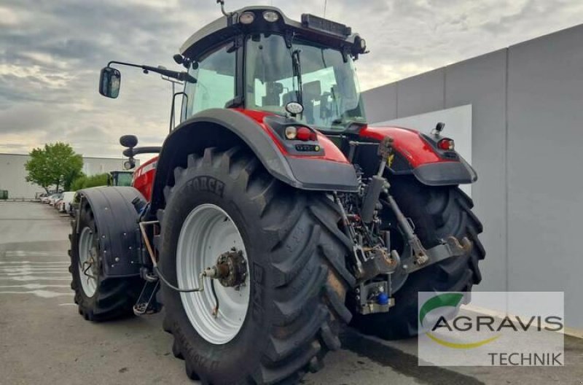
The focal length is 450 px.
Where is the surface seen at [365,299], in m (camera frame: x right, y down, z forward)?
(0.46, 0.66, 2.79)

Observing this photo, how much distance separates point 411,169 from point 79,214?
3459 millimetres

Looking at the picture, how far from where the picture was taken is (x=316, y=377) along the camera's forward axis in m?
3.05

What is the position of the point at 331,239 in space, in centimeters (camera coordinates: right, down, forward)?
(22, 26, 246)

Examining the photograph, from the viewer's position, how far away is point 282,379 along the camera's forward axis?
238 cm

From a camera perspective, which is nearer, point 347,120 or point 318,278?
point 318,278

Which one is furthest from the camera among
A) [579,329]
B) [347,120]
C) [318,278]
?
[579,329]

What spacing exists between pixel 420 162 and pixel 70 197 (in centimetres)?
3046

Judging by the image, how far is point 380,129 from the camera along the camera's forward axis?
12.4 ft

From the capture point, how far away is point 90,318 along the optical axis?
4422 mm

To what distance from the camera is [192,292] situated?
10.2ft

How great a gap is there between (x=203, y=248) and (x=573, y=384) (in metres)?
2.67

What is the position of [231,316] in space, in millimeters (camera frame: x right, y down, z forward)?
(-414, 856, 3105)

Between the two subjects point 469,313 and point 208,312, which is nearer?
point 208,312

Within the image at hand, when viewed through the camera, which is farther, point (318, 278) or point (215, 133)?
point (215, 133)

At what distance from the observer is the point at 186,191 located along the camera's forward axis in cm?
301

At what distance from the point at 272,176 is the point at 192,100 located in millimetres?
1802

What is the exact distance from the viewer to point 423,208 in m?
3.43

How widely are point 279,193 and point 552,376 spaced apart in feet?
7.73

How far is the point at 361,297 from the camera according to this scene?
2.76 meters

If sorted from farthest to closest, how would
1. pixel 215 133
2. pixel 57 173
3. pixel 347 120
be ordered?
pixel 57 173
pixel 347 120
pixel 215 133

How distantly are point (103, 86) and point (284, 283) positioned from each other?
275 cm

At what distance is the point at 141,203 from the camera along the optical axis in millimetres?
4359
